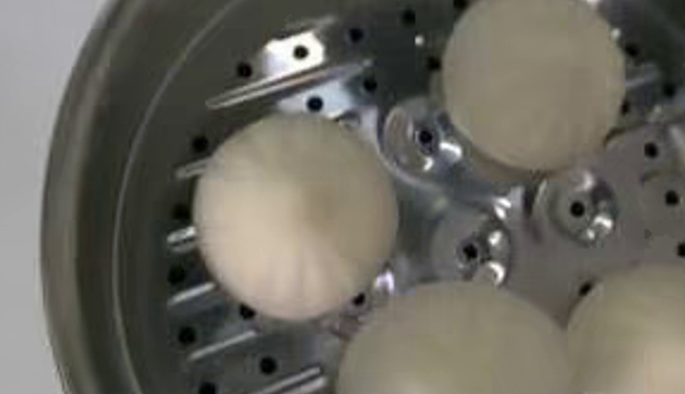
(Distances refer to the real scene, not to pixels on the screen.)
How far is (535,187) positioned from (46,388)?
0.286 m

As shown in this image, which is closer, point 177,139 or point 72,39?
point 177,139

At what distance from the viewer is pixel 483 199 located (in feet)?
1.081

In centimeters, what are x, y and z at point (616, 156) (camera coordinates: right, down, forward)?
(12.0, -1.8, 33.7)

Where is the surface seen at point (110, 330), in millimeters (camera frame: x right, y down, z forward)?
(-80, 47, 283)

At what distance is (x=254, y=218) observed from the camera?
27.8cm

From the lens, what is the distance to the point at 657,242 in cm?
33.2

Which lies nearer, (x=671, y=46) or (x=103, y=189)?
(x=103, y=189)

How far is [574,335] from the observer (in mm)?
310

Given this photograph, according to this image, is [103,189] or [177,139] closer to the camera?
[103,189]

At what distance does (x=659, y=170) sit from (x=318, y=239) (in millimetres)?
162

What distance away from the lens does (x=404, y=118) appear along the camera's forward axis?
333mm

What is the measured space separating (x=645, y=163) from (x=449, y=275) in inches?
4.01

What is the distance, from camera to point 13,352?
1.454 feet

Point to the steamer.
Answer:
(108,65)

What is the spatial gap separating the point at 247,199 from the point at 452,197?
0.093m

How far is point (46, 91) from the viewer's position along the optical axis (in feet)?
1.566

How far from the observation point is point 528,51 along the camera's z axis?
30.1cm
